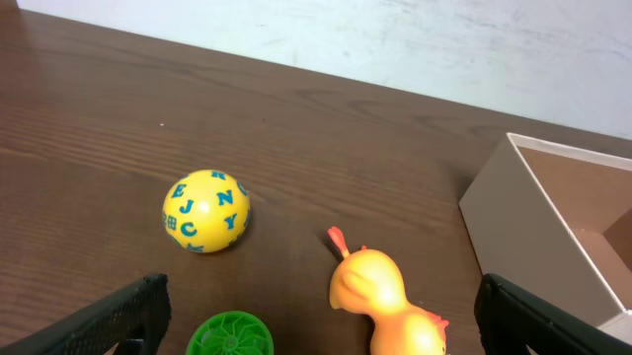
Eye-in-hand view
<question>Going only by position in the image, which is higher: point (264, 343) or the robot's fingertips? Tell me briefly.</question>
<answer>The robot's fingertips are higher in the image.</answer>
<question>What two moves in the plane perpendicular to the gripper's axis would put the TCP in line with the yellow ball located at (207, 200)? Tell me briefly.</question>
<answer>You'd move 78 mm to the left and 43 mm down.</answer>
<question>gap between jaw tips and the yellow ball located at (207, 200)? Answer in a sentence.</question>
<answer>Right now, the yellow ball located at (207, 200) is 156 mm from the gripper tips.</answer>
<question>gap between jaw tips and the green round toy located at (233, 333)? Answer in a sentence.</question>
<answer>Right now, the green round toy located at (233, 333) is 133 mm from the gripper tips.</answer>
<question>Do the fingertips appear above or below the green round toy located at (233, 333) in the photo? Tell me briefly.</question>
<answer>The fingertips appear above the green round toy located at (233, 333) in the photo.</answer>
